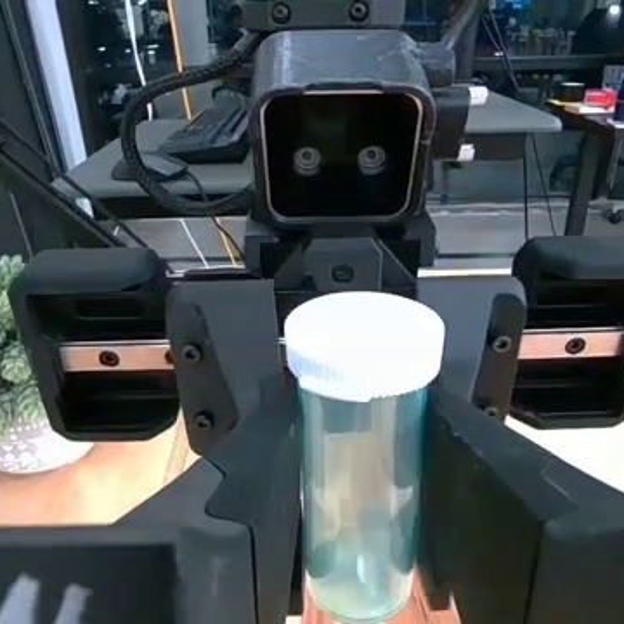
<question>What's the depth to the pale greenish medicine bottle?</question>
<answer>97 mm</answer>
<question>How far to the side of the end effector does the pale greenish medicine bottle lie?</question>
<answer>2 mm left</answer>
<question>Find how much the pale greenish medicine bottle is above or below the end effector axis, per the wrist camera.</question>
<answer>18 mm up</answer>
